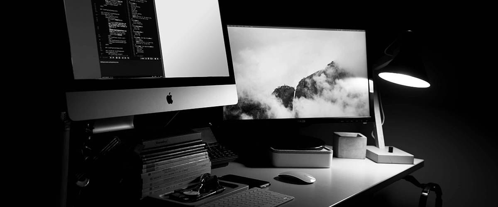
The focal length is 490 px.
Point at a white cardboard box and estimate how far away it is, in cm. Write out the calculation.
Location: (301, 157)
Edges: (271, 157), (331, 158)
Span in pixels = sqrt((331 - 271)^2 + (158 - 157)^2) = 60 px
Actual span ≈ 18.9 cm
Distance = focal length * actual span / span in pixels = 490 * 18.9 / 60 = 154.3 cm
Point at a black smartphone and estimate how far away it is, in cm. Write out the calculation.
Location: (245, 181)
Edges: (218, 177), (269, 185)
Span in pixels = sqrt((269 - 218)^2 + (185 - 177)^2) = 52 px
Actual span ≈ 14.1 cm
Distance = focal length * actual span / span in pixels = 490 * 14.1 / 52 = 132.9 cm
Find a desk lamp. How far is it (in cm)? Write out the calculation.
Location: (400, 75)
Edges: (383, 162), (408, 30)
Span in pixels = sqrt((408 - 383)^2 + (162 - 30)^2) = 134 px
Actual span ≈ 45.5 cm
Distance = focal length * actual span / span in pixels = 490 * 45.5 / 134 = 166.4 cm
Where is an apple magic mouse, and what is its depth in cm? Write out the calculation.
Location: (298, 176)
Edges: (279, 173), (316, 179)
Span in pixels = sqrt((316 - 279)^2 + (179 - 173)^2) = 37 px
Actual span ≈ 10.4 cm
Distance = focal length * actual span / span in pixels = 490 * 10.4 / 37 = 137.7 cm
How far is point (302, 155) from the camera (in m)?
1.55
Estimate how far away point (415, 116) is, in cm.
199.4
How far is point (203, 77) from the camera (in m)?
1.35
